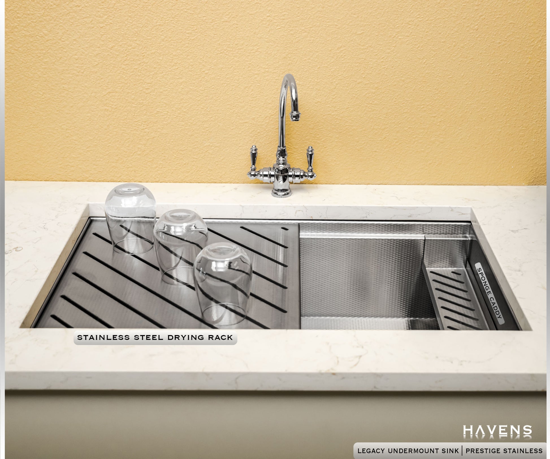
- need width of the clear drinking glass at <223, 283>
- 9.1 centimeters
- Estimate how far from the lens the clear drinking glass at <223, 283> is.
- 134.1 centimeters
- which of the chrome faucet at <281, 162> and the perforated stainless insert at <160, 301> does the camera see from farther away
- the chrome faucet
